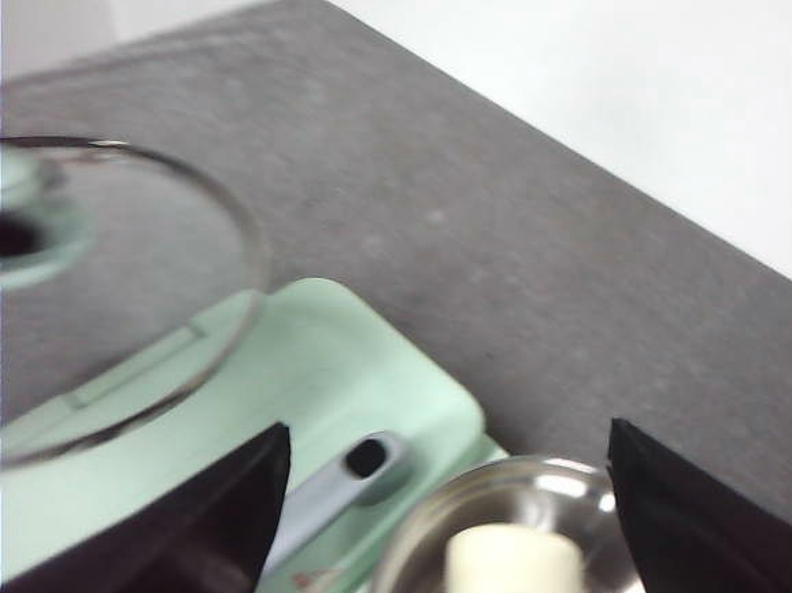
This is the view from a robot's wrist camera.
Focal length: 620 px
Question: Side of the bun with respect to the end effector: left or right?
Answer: Right for the bun.

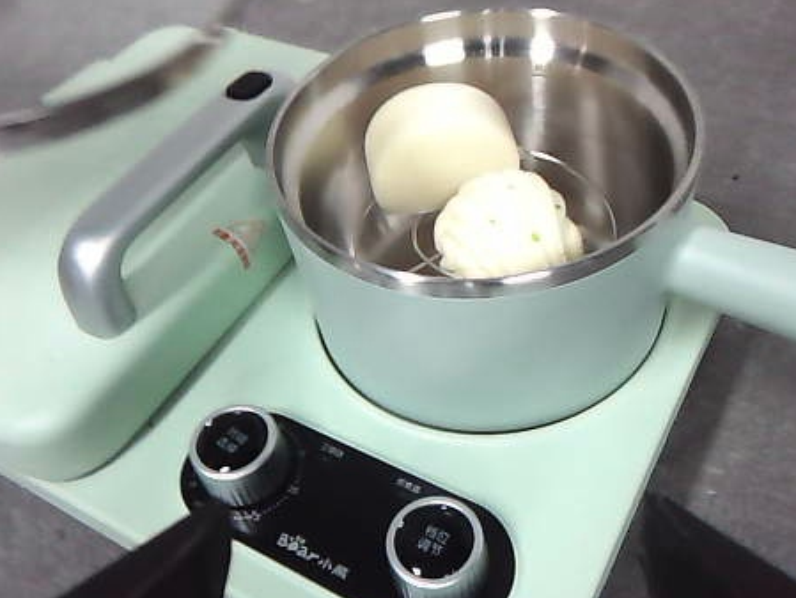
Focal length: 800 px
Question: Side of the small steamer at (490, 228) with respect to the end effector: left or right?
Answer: Right for the small steamer.

